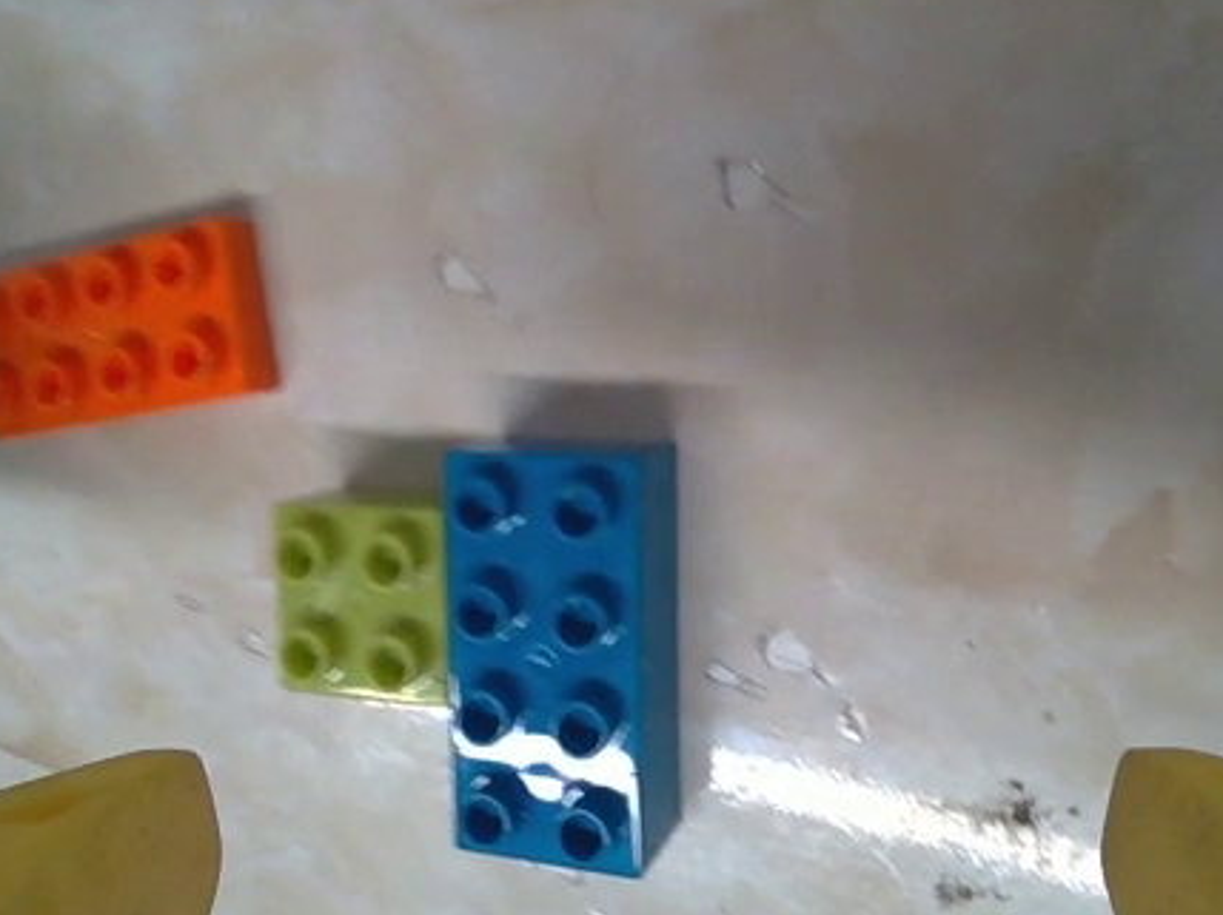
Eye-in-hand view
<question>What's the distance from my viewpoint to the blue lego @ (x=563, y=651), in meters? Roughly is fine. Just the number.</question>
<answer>0.17</answer>
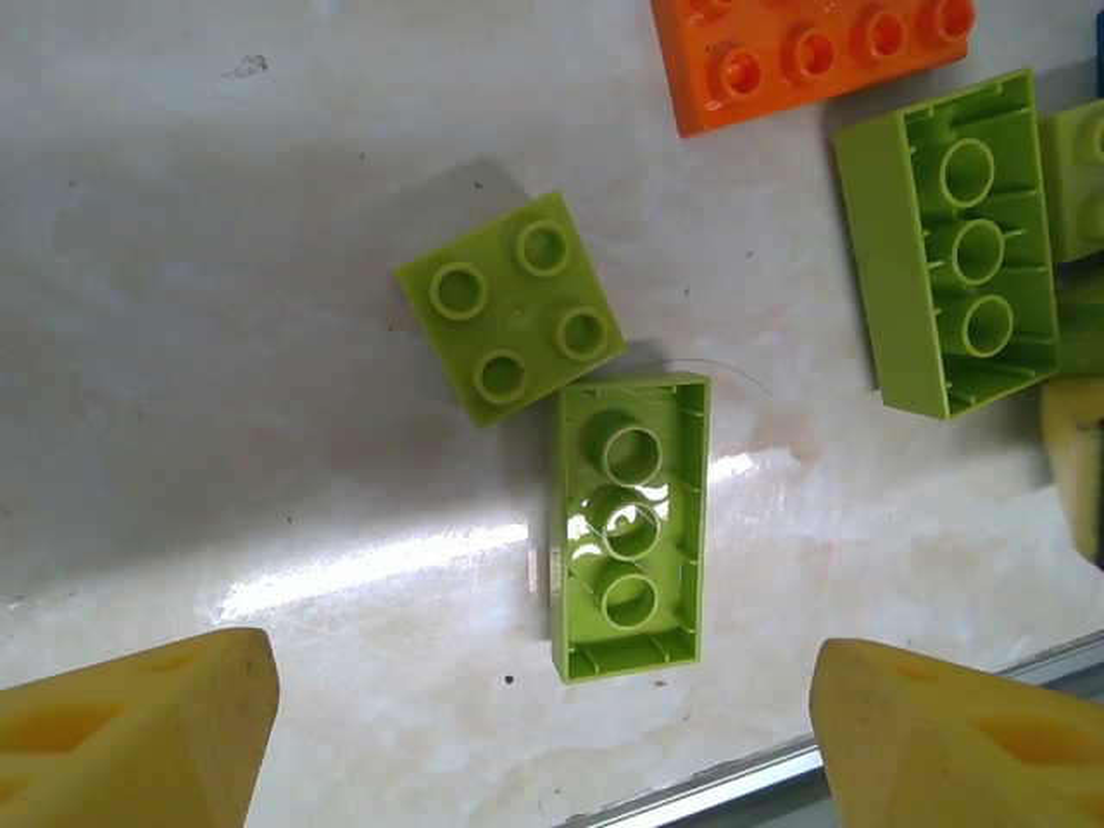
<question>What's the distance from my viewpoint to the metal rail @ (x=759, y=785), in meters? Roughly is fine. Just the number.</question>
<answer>0.18</answer>
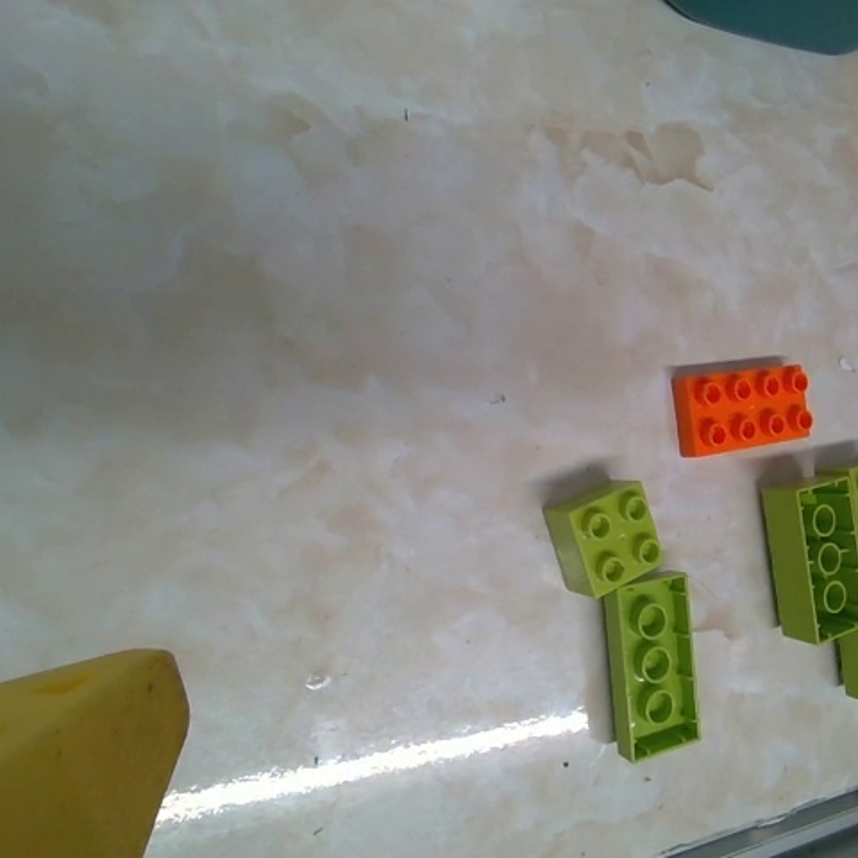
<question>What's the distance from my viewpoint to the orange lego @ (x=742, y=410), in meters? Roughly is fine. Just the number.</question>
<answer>0.28</answer>
